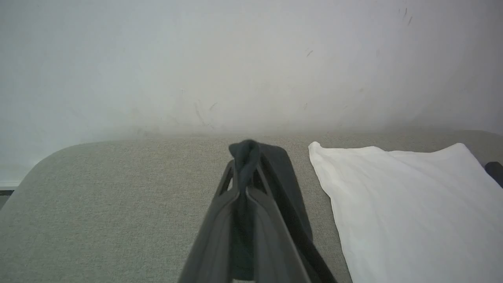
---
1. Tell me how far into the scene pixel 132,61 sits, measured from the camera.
0.381 m
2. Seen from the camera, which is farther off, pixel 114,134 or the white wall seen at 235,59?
pixel 114,134
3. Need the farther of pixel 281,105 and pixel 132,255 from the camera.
pixel 281,105
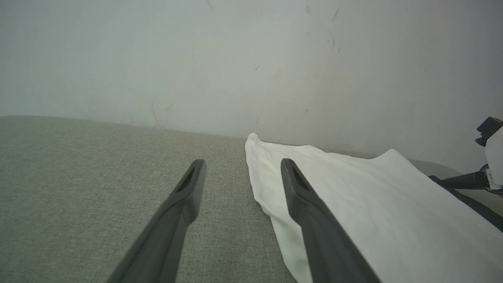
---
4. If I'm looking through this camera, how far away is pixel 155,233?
0.063 m
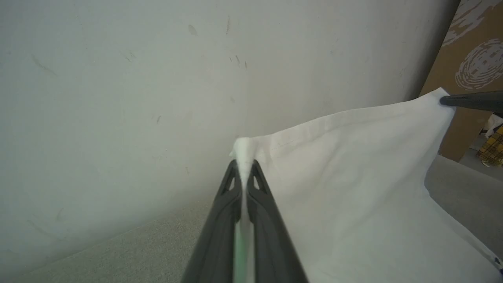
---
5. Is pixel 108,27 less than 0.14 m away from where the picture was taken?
no
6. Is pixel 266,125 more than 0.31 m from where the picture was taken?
yes
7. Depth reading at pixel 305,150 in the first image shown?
0.378 m
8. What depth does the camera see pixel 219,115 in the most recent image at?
0.403 m
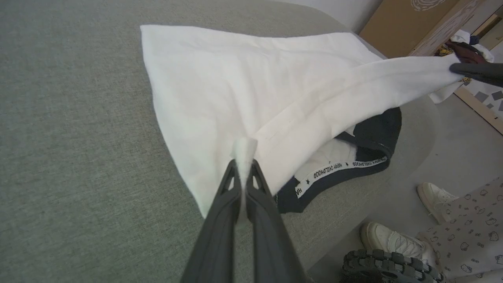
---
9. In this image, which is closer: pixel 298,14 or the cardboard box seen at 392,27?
pixel 298,14
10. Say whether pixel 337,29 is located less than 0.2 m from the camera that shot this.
no
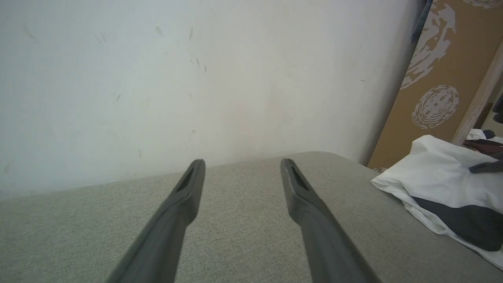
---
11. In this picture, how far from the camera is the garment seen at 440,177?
0.333 m
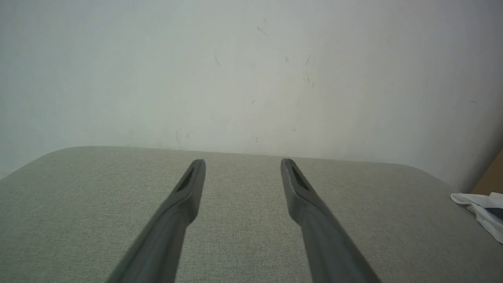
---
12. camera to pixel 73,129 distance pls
0.606 m
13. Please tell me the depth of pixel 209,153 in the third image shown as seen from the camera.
0.432 m
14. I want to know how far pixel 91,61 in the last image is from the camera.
0.536 m
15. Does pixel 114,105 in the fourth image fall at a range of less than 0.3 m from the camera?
yes
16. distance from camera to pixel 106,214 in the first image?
0.263 m
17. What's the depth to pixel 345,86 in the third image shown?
0.597 m
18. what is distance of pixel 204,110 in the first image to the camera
0.469 m
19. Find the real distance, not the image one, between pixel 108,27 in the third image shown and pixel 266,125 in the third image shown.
0.350 m
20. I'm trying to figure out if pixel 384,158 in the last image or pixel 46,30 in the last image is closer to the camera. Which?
pixel 46,30 in the last image
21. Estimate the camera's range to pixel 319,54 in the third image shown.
0.477 m
